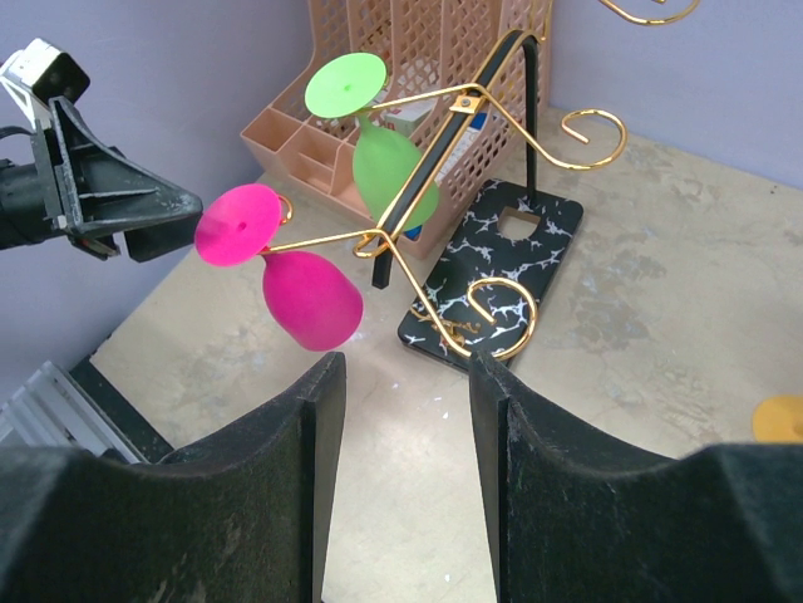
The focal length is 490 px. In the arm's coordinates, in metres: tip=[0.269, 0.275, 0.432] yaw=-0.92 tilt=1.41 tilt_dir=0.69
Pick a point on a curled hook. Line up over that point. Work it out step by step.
Curled hook: pixel (659, 21)
Where the gripper would land: (498, 516)
Error right in the image ≈ 0.169 m
Error up in the image ≈ 0.313 m
Image right, in the arm's axes = (cos(yaw), sin(yaw)) = (cos(-0.92), sin(-0.92)) = (0.606, -0.796)
Image up, in the arm's axes = (-sin(yaw), cos(yaw)) = (0.796, 0.606)
Move = error right · image right + error up · image up = 0.169 · (0.606, -0.796) + 0.313 · (0.796, 0.606) = (0.352, 0.055) m
Target = tip + move = (0.269, 0.275) + (0.352, 0.055) = (0.621, 0.330) m
Distance to move = √(0.352² + 0.055²) = 0.356 m
Lined up to begin with (within 0.02 m)? 0.356 ≥ 0.02, so no
